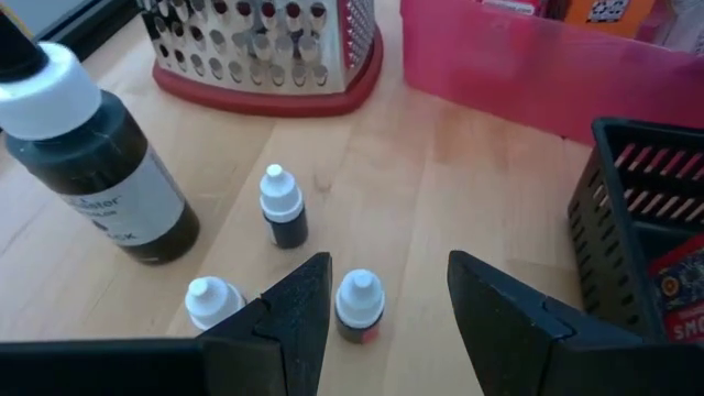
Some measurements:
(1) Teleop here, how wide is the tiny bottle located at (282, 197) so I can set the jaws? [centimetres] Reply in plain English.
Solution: Approximately 1.7 centimeters.
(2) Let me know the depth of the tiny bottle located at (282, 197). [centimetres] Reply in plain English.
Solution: Its depth is about 14.3 centimeters.
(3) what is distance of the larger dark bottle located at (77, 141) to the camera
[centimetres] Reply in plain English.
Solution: That's 10.8 centimeters.
